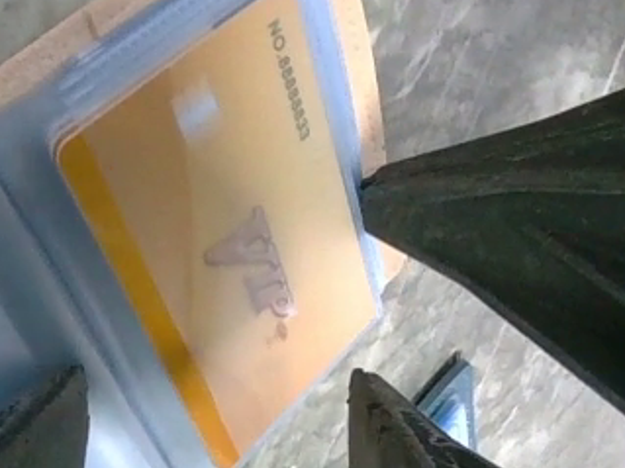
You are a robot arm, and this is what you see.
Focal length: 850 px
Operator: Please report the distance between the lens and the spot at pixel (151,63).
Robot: 14.0 cm
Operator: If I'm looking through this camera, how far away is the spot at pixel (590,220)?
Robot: 16.2 cm
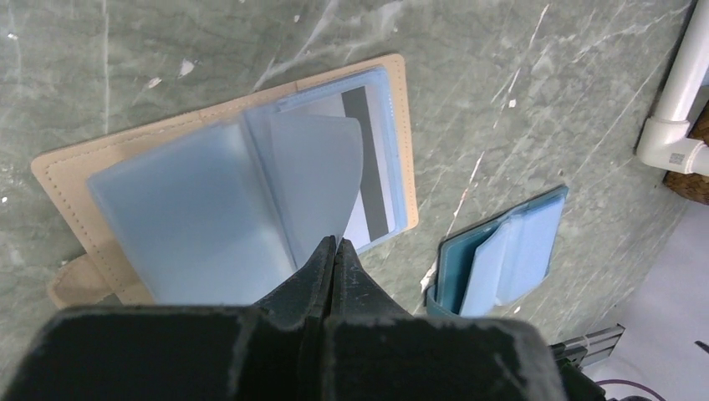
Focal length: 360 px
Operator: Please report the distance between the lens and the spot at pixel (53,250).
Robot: 13.8 cm
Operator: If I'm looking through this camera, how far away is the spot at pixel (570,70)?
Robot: 26.7 cm
